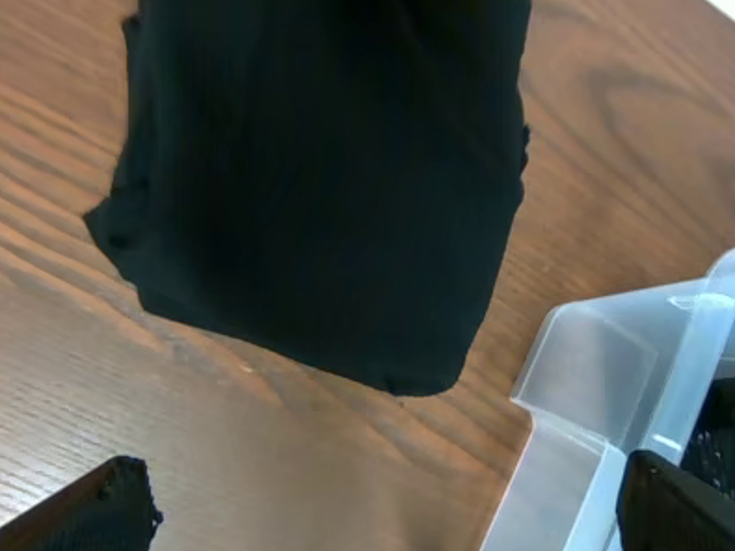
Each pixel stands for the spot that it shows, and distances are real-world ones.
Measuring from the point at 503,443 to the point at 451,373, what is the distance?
5.6 centimetres

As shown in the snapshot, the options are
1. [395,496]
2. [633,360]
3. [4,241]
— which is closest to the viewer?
[633,360]

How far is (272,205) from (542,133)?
0.17 m

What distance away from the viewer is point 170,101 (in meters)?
0.29

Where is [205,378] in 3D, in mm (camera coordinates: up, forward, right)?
(-51, 297, -79)

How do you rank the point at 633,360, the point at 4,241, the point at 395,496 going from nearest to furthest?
1. the point at 633,360
2. the point at 4,241
3. the point at 395,496

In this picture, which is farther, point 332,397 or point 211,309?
point 332,397

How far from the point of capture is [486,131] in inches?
13.28

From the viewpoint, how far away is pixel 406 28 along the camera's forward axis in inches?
12.84

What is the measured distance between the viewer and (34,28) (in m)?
0.28

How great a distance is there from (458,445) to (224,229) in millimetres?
171

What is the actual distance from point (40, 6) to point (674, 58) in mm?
370

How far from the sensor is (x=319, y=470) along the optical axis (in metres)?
0.31

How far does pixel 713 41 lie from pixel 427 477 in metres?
0.34

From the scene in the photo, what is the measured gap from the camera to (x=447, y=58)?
333mm

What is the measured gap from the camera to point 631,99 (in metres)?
0.38

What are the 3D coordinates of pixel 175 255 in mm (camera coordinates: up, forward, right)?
(9, 286, -91)

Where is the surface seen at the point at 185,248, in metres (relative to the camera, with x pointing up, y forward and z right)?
(0.013, 0.287, -0.086)

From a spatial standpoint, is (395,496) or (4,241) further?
(395,496)

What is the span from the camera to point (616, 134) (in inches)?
14.67

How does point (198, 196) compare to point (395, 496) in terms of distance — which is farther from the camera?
point (395, 496)

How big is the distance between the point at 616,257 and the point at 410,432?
6.55 inches

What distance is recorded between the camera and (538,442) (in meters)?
0.33
